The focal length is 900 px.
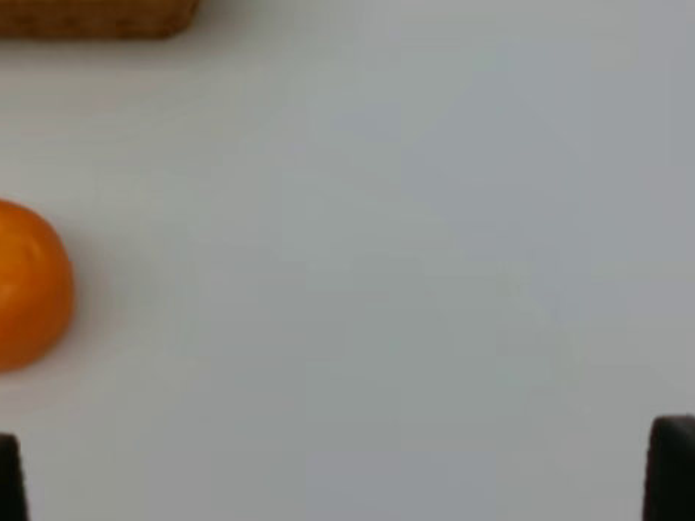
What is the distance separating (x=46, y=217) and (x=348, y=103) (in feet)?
0.534

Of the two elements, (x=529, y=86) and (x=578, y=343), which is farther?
(x=529, y=86)

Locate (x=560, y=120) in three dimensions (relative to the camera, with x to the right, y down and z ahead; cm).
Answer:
(11.1, -7.3, 47.7)

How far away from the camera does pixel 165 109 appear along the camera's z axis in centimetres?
45.8

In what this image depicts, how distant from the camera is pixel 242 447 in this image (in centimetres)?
36.7

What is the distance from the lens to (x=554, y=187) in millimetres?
452

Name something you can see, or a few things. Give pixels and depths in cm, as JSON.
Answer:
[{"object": "tan basket", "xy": [9, 12], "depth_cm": 44.3}]

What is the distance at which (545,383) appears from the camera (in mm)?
394

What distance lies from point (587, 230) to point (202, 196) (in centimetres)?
18.5

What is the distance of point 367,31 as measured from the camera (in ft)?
1.644

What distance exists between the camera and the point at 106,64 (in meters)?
0.470

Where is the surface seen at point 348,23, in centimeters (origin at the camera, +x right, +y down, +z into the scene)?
(0.0, -13.3, 50.4)

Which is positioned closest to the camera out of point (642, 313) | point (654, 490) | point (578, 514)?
point (654, 490)

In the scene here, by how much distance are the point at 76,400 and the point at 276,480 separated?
0.292ft

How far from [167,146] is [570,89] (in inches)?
8.51

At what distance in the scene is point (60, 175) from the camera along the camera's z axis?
429 mm

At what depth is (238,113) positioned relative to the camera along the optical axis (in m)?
0.460

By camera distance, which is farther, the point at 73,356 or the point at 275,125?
the point at 275,125
